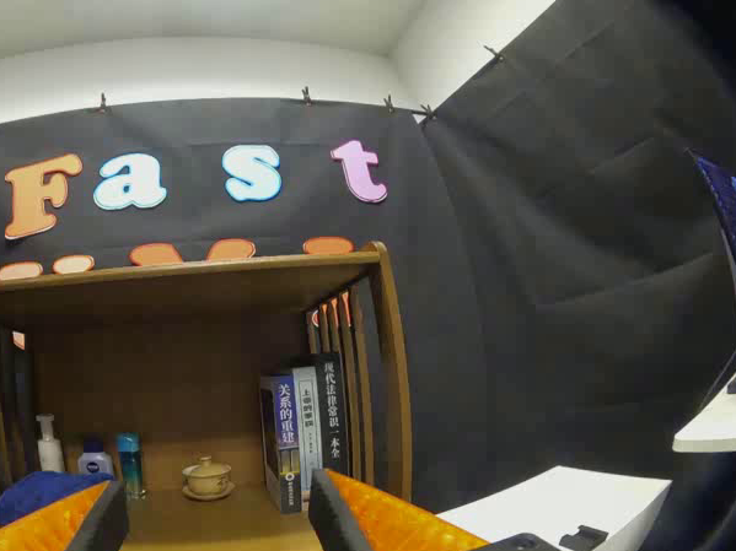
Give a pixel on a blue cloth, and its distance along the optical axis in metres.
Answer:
(42, 495), 0.383 metres

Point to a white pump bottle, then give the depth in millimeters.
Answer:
(49, 444), 520 millimeters

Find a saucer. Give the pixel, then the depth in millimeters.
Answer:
[209, 495], 596 millimeters

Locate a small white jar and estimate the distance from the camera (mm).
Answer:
(95,460), 551 mm

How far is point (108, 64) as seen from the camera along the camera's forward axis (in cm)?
197.1

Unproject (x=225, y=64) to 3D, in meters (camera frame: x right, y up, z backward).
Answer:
(-0.797, 1.709, -2.318)

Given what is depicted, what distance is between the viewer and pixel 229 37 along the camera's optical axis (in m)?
2.492

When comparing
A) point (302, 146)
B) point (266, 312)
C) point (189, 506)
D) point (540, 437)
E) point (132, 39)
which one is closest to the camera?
point (189, 506)

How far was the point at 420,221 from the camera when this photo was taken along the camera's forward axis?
174.5cm

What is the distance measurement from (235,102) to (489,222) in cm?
128.5

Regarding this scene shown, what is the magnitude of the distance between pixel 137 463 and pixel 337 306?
20.53 inches

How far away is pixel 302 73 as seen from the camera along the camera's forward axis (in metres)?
2.547

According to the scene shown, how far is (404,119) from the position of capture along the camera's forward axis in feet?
6.686

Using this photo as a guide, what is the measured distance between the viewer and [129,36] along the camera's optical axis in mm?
2153

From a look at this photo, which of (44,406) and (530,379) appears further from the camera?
(530,379)

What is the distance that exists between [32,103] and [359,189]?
81.79 inches

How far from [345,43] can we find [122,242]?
9.312 ft

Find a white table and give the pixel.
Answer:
[724, 430]

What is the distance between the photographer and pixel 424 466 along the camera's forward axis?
133.2cm

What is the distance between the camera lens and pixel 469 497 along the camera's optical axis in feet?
4.508

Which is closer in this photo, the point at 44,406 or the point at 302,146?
the point at 44,406

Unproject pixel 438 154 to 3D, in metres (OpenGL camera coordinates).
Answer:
(0.408, 0.708, -2.001)

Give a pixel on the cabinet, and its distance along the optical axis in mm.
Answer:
(165, 439), 675 mm
